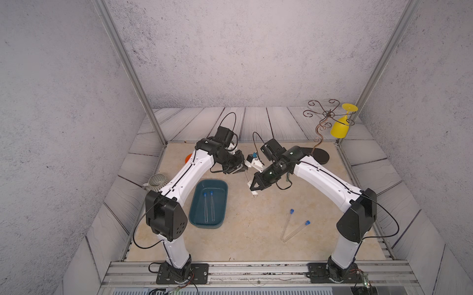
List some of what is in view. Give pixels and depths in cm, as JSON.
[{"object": "black metal cup stand", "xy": [328, 117], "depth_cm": 92.3}, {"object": "yellow plastic goblet", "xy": [339, 129], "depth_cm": 99.2}, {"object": "aluminium front rail", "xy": [383, 277], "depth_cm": 73.8}, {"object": "teal plastic tray", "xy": [208, 205], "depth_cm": 93.7}]
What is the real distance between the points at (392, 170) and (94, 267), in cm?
128.7
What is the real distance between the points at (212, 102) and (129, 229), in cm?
77.8
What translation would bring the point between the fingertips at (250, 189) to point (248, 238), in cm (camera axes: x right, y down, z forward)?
-0.7, 23.3, 7.1
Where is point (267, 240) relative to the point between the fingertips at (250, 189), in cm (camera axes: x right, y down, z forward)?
8.1, 24.0, 6.6
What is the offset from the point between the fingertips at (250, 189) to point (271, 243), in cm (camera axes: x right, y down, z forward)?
9.6, 24.8, 5.9
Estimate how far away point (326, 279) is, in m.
0.72
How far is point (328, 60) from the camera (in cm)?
88.6
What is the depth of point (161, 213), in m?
0.50
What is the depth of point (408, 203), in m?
0.77
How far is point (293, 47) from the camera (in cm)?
84.6
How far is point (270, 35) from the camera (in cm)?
80.7
